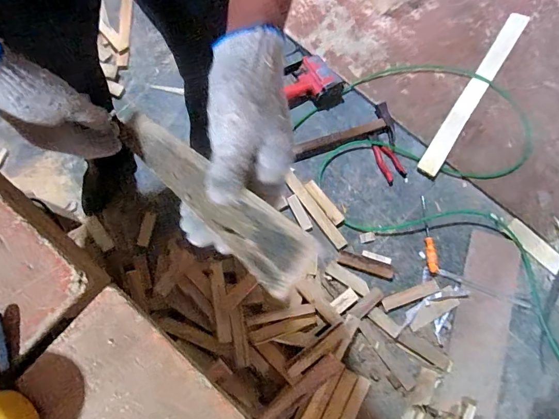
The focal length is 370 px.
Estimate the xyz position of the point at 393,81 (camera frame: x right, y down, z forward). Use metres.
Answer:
(0.372, -0.421, 1.238)

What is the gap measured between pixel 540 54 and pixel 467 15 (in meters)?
0.294

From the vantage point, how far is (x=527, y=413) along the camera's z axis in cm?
103.3

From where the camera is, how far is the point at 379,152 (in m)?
1.203

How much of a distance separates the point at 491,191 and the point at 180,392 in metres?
1.186

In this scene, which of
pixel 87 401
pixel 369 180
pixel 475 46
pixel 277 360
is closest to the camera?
pixel 87 401

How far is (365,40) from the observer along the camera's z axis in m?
1.271

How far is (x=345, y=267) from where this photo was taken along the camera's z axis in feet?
3.611

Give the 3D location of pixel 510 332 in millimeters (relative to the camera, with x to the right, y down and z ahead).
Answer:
(648, 347, 1080)

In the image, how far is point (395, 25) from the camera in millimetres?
1308

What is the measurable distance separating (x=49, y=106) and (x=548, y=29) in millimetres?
1667

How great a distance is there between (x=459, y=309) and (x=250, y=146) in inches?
40.33

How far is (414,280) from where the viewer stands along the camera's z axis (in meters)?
1.100

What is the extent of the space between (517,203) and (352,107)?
1.915ft

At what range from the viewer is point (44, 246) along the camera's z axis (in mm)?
276

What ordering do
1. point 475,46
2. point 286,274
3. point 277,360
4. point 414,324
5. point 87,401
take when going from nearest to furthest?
point 286,274, point 87,401, point 277,360, point 414,324, point 475,46

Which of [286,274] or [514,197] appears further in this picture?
[514,197]

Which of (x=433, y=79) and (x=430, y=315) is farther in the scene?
(x=433, y=79)

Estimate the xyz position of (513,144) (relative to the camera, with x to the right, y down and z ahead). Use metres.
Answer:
(0.766, -0.214, 1.261)

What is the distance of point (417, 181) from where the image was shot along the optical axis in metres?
1.189

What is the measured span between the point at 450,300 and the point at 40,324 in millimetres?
1079

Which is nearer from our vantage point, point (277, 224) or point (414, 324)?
point (277, 224)

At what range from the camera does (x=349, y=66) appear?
1247mm
